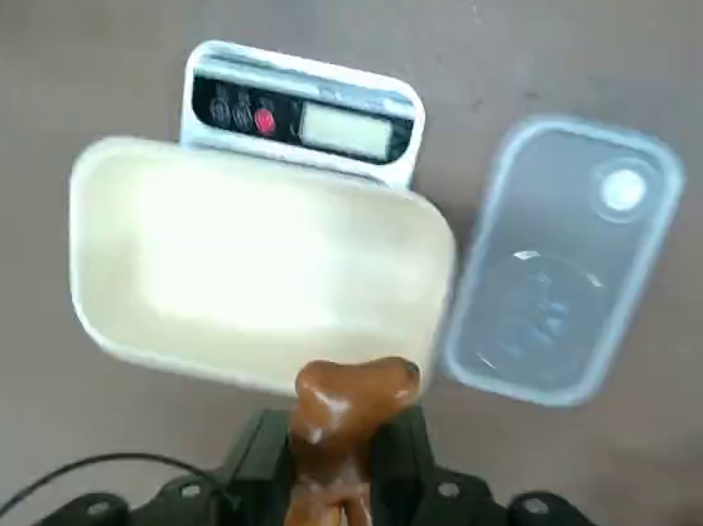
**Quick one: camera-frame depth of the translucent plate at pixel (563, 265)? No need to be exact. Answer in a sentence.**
Along the camera's viewing axis, the translucent plate at pixel (563, 265) is 32cm out.

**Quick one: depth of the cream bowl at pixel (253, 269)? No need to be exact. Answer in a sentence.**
Along the camera's viewing axis, the cream bowl at pixel (253, 269) is 31cm out.

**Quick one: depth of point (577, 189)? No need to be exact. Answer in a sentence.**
Along the camera's viewing axis, point (577, 189) is 31cm out.

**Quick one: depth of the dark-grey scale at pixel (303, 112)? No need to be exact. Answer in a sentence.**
Along the camera's viewing axis, the dark-grey scale at pixel (303, 112) is 30cm out.

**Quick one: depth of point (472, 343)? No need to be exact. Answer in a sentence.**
Along the camera's viewing axis, point (472, 343) is 34cm out.

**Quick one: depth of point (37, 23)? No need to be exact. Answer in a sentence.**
Along the camera's viewing axis, point (37, 23) is 33cm out.

